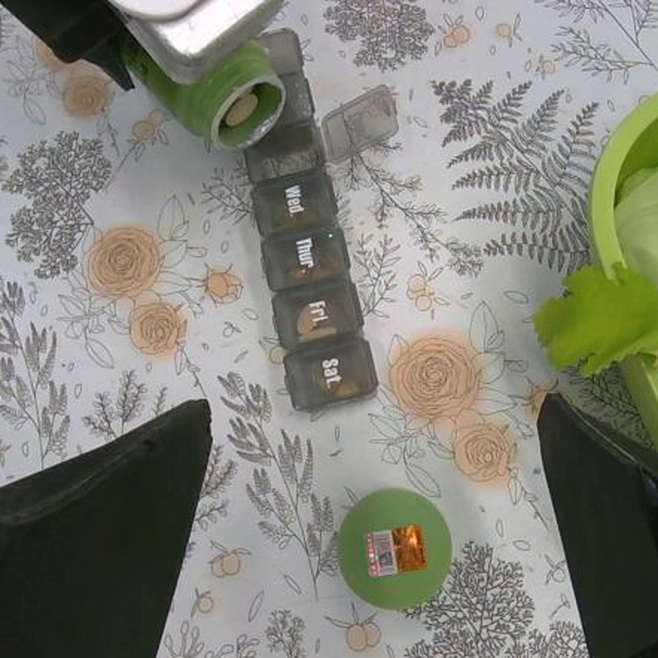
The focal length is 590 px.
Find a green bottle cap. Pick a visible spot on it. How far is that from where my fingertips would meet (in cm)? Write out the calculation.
Where the fingertips would meet: pixel (374, 415), depth ≈ 14.9 cm
Green bottle cap: pixel (398, 526), depth ≈ 25.0 cm
Ahead = object depth - fingertip depth = 25.0 - 14.9 = 10.1 cm
Right of the fingertips ≈ 0.9 cm
Down from the fingertips ≈ 6.1 cm
Straight-line distance = sqrt(ahead^2 + right^2 + down^2) = sqrt(10.1^2 + 0.9^2 + 6.1^2) = 11.8 cm
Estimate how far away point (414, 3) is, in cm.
33.3
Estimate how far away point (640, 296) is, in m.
0.20
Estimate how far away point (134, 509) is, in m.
0.10
